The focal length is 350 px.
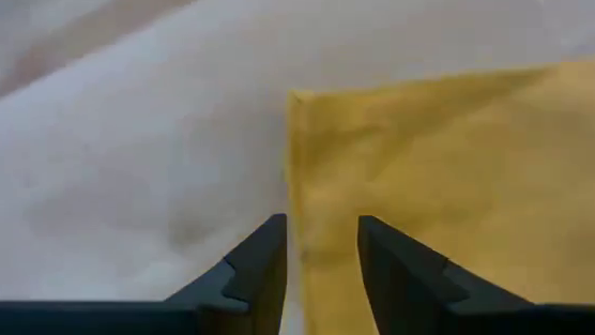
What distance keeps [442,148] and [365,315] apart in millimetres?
79

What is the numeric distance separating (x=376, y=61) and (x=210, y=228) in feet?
0.33

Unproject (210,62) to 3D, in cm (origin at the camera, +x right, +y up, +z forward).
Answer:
(-3.7, 4.4, 14.5)

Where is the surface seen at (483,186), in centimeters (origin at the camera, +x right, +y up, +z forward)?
(7.9, -0.8, 14.9)

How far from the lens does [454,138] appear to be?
0.15 metres

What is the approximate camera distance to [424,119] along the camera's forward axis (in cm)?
14.9

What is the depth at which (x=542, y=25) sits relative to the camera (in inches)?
5.89

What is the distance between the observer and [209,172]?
0.485 ft

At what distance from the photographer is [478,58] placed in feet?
0.49

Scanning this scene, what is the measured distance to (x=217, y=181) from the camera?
14.8 centimetres

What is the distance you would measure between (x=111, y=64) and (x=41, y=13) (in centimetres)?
3.6

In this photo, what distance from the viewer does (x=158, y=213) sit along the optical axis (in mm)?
148

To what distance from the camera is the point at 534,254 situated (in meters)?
0.15

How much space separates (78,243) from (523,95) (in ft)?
0.67

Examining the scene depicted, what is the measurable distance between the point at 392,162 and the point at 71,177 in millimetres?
138

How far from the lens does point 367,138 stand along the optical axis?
0.15 m

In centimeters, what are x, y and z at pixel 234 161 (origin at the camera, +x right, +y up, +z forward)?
(-2.7, 0.3, 14.8)
